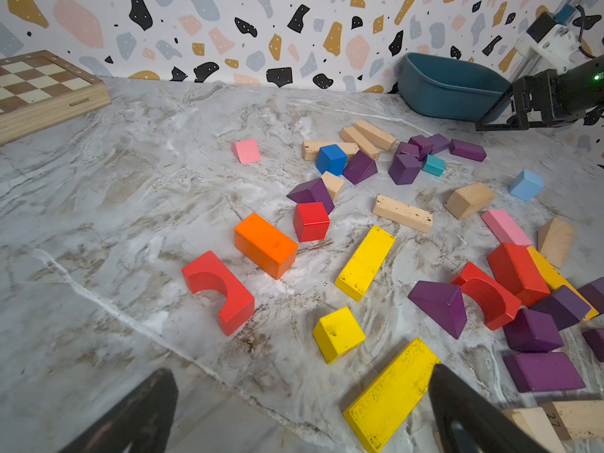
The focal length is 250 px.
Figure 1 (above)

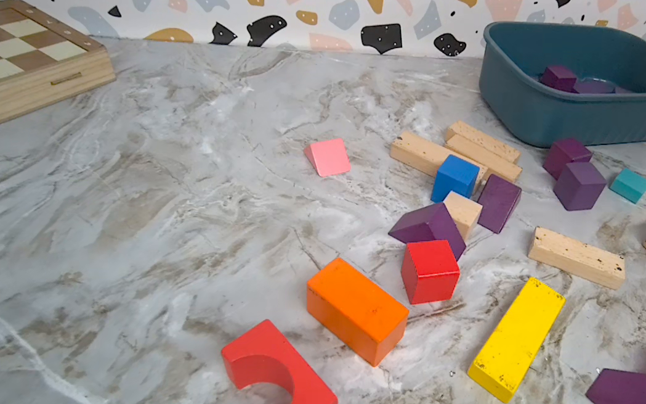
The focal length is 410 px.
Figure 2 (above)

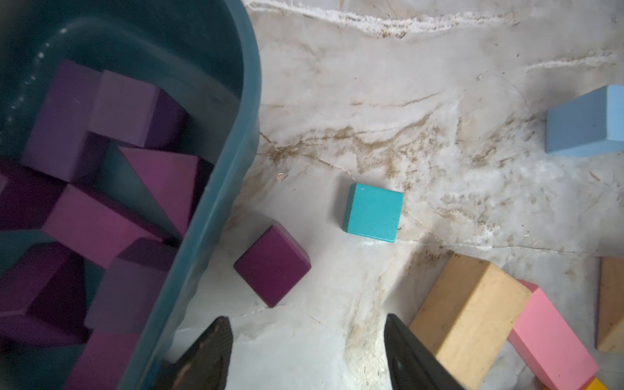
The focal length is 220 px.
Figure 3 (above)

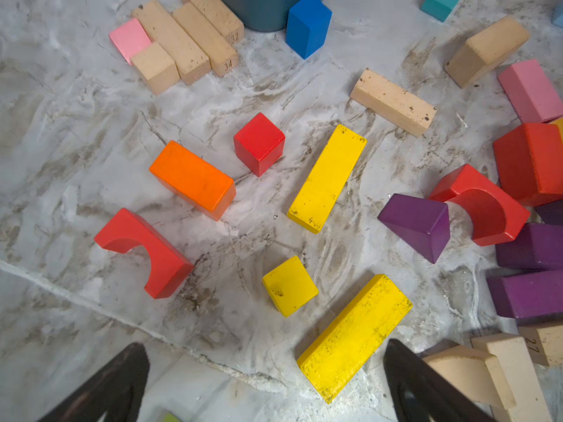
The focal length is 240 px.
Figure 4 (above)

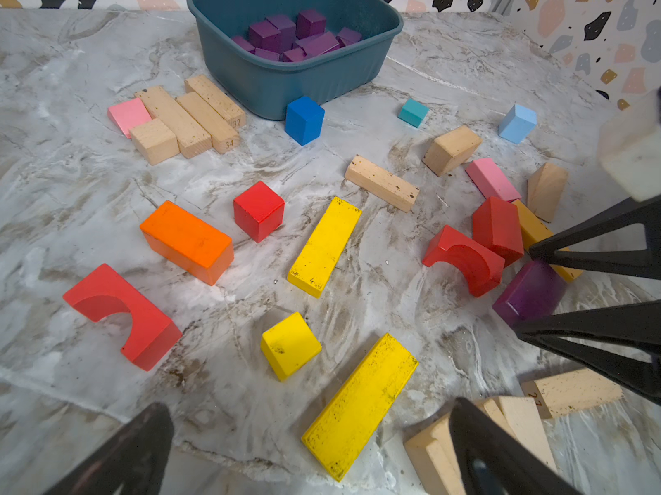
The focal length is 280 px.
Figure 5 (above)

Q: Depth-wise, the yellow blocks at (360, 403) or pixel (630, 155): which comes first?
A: It's pixel (630, 155).
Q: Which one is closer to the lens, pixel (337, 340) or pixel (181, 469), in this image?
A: Pixel (181, 469), it seems.
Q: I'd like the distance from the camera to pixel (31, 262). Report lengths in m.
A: Somewhere near 0.18 m.
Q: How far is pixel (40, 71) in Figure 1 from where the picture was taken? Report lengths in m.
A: Somewhere near 0.34 m.
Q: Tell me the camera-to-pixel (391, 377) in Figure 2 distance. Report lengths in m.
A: I'd say 0.23 m.
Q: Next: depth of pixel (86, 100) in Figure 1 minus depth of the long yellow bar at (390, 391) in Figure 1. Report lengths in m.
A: Depth difference is 0.16 m.
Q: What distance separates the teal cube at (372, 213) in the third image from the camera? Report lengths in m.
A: It's 0.13 m away.
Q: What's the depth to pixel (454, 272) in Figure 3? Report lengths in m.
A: The camera is 0.13 m from pixel (454, 272) in Figure 3.
